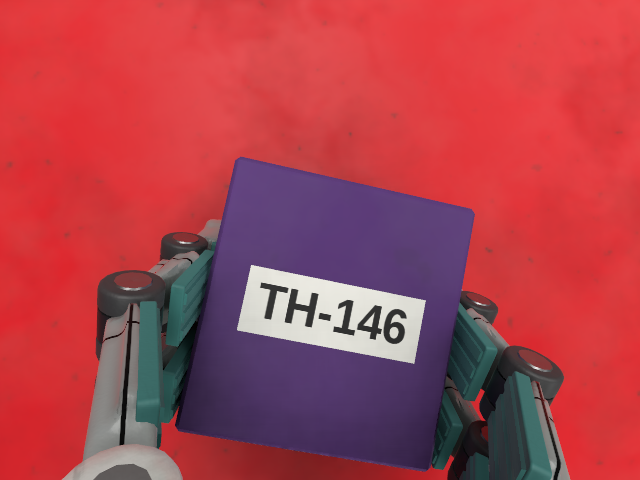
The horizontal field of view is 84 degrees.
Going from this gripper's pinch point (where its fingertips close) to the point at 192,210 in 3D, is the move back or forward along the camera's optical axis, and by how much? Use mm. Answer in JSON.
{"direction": "forward", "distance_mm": 40}

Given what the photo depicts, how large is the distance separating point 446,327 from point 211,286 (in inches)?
2.93

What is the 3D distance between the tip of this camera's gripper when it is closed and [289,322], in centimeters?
3.9

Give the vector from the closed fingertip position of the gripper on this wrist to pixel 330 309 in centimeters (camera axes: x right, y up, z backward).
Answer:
(0.3, 0.7, 3.7)

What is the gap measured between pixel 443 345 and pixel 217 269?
0.075 meters

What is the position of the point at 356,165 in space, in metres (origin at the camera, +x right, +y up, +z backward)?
(0.020, 0.041, -0.196)

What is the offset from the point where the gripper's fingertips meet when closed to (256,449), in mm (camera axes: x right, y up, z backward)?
(-33, -80, -36)

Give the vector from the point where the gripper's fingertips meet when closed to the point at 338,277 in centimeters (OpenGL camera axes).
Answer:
(0.6, 1.7, 3.6)

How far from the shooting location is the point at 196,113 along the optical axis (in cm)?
18.9

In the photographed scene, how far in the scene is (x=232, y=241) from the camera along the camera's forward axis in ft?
0.355

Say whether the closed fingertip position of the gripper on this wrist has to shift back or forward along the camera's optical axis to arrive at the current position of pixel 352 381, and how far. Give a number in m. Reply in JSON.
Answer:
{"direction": "back", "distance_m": 0.037}

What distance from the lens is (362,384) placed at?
109 millimetres

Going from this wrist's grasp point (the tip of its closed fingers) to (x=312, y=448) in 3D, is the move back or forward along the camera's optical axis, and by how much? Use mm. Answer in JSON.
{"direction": "back", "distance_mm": 39}

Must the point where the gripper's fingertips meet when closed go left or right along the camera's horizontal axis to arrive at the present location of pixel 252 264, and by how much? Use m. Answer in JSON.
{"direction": "left", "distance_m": 0.021}

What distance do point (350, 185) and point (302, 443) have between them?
8.0cm

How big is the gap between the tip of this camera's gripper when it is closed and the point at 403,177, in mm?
94

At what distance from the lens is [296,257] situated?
11.0 cm

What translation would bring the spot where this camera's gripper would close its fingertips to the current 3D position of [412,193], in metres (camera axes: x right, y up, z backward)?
(0.051, 0.054, -0.051)

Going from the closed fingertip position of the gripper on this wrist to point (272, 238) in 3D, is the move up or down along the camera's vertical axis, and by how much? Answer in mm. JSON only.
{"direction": "up", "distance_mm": 29}

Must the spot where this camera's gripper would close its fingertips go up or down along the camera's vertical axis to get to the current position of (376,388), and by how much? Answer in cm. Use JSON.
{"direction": "down", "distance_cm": 1.8}
